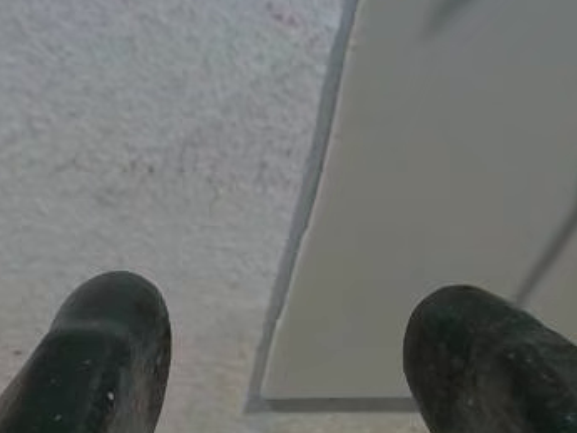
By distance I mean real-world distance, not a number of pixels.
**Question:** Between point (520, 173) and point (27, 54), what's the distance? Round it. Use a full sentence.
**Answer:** Going straight from point (520, 173) to point (27, 54) covers 13cm.

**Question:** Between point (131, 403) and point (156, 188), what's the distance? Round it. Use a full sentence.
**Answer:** Going straight from point (131, 403) to point (156, 188) covers 9cm.

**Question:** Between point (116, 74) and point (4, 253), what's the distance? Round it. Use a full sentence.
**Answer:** Going straight from point (116, 74) to point (4, 253) covers 5cm.

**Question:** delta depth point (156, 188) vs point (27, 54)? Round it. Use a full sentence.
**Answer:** Point (156, 188) is farther from the camera than point (27, 54) by 2cm.

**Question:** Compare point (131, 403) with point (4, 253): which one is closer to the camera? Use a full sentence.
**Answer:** Out of point (131, 403) and point (4, 253), closest to the camera is point (131, 403).

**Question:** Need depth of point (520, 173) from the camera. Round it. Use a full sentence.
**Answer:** Seen from the camera, point (520, 173) lies at a depth of 19cm.

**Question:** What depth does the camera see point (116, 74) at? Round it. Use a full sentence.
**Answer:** Point (116, 74) has a depth from the camera of 15cm.

